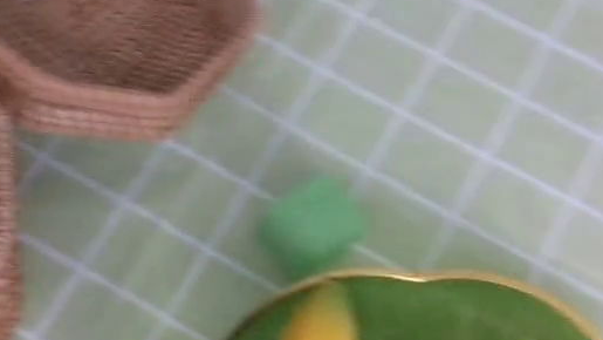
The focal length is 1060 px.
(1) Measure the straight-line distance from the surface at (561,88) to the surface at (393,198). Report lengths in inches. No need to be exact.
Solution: around 5in
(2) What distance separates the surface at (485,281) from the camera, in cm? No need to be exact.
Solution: around 50cm
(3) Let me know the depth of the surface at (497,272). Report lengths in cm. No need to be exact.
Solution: around 55cm
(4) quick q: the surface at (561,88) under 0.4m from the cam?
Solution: no
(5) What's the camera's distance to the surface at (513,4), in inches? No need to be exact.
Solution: around 24in
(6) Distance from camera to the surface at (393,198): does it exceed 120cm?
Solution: no
